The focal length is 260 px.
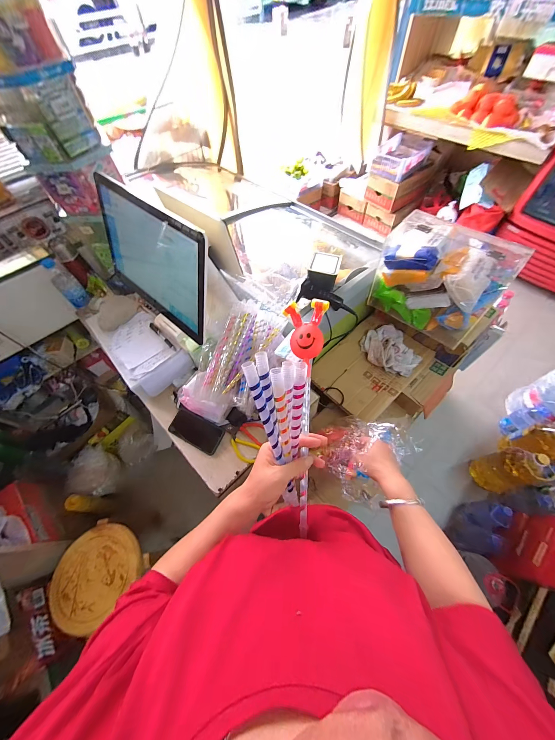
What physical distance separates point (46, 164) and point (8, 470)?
3.711ft

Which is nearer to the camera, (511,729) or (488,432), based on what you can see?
(511,729)

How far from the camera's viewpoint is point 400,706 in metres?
0.171

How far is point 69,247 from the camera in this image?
2.659 ft

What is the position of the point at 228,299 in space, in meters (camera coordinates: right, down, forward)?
(-0.127, -0.182, 0.669)

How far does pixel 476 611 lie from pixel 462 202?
103.66 inches

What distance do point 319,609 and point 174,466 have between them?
1289 millimetres

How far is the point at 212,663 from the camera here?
0.194 metres

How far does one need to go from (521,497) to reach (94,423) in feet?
6.409

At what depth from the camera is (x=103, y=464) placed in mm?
1282

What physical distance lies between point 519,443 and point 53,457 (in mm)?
2170

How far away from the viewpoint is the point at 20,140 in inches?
21.99

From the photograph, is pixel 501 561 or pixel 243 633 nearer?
pixel 243 633

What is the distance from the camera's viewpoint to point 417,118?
6.150ft

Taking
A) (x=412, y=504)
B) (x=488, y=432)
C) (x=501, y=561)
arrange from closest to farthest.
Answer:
(x=412, y=504) → (x=501, y=561) → (x=488, y=432)

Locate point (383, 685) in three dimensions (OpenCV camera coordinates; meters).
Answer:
(0.074, 0.220, 0.181)

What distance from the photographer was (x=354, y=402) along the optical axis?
815 millimetres

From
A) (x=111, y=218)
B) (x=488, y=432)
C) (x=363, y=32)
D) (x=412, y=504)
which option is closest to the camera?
(x=412, y=504)

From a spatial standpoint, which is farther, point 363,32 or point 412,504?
point 363,32

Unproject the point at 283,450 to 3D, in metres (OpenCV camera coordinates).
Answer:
(0.009, 0.115, 0.372)

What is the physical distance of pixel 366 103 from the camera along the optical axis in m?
2.001

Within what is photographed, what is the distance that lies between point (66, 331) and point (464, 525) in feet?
6.393

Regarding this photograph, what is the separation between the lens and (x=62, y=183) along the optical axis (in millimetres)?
620
